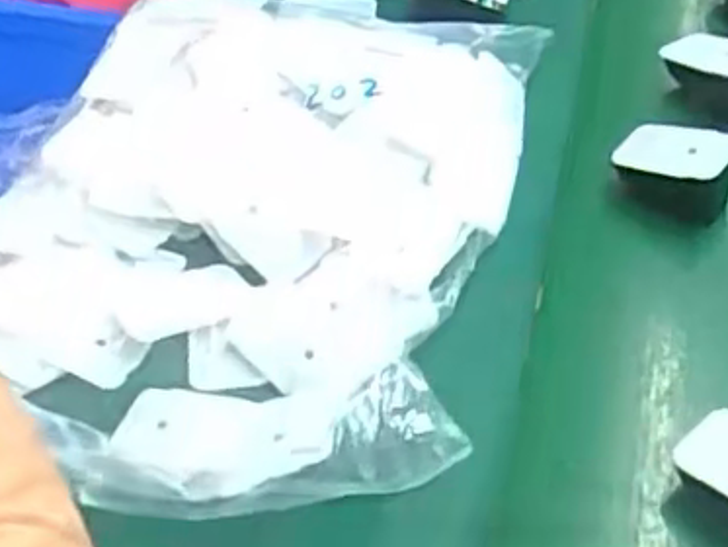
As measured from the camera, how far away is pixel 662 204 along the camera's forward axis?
0.641 meters

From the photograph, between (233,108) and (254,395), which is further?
(233,108)

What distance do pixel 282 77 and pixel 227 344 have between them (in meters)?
0.190

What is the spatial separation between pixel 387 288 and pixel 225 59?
21.3cm

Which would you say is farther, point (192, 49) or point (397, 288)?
point (192, 49)

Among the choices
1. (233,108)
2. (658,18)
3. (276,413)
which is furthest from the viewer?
(658,18)

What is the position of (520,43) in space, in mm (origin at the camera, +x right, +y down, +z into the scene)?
(99, -146, 718)

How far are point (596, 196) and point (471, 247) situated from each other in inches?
4.34

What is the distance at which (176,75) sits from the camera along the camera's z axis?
719 mm

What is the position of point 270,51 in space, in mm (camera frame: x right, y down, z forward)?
(-59, -139, 722)

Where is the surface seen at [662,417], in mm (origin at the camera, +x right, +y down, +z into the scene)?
(146, 70, 553)

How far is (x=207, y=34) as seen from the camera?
737mm

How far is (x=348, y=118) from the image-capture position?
0.672m

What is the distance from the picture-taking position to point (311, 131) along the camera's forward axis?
2.244 feet

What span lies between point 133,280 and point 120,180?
73mm

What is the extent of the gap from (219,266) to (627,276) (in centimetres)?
22.5

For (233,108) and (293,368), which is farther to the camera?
(233,108)

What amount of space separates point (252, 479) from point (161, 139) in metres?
0.244

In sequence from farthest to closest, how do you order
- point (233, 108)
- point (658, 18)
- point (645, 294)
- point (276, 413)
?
point (658, 18) > point (233, 108) > point (645, 294) > point (276, 413)

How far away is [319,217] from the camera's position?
617 mm

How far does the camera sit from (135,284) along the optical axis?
63.7 centimetres

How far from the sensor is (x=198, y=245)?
0.646 meters

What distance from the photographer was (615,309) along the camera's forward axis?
0.611 m
